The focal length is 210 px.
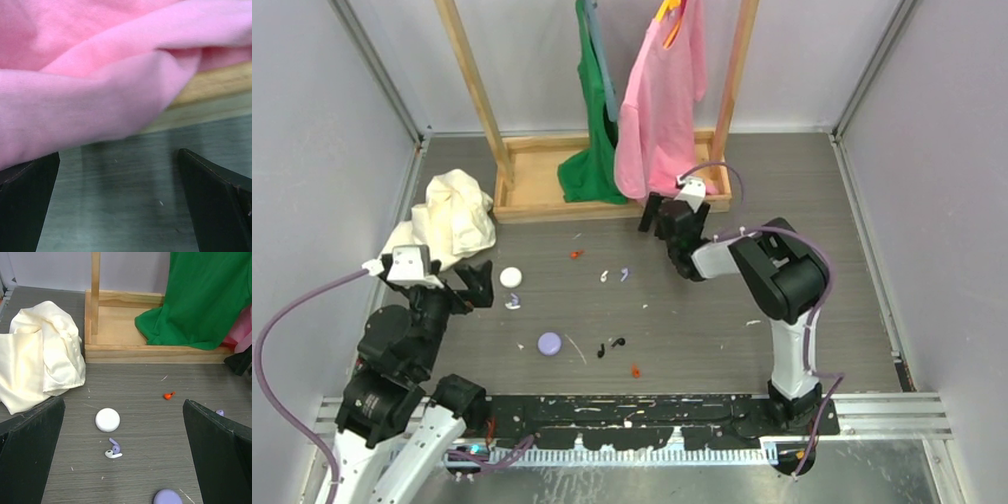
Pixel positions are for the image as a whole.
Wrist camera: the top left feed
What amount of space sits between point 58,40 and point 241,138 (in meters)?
0.141

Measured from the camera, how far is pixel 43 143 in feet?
0.315

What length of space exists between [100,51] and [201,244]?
0.115 metres

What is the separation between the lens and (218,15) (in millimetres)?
109

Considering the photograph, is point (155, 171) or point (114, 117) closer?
point (114, 117)

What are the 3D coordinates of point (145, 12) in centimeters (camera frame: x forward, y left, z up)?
(12.8, -1.2, 7.0)

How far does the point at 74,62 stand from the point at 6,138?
0.177 feet

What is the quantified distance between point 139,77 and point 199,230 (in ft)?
0.286

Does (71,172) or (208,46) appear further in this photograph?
(71,172)

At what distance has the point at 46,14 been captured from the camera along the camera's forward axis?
0.429 feet

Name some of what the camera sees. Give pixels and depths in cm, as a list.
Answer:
- pink shirt (86, 94): 9.3 cm

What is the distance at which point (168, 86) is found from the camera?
3.93 inches

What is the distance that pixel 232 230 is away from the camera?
0.078 m

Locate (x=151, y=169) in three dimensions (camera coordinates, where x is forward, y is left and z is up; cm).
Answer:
(15.5, -1.9, -3.3)

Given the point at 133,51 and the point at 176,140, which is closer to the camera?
the point at 133,51

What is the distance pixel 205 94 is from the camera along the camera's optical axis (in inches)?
4.24

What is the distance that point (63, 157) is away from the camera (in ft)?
0.569

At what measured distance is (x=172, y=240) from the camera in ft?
0.459
